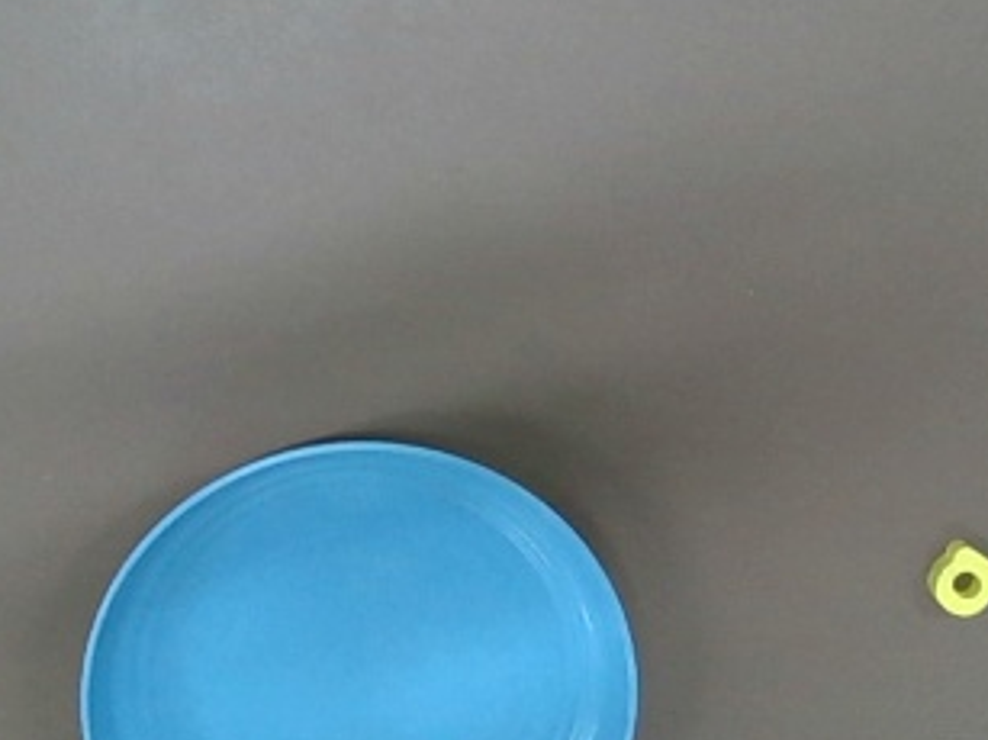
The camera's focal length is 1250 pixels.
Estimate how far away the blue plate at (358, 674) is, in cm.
44.5
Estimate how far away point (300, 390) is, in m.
0.45
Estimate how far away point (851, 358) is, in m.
0.46
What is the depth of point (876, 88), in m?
0.44
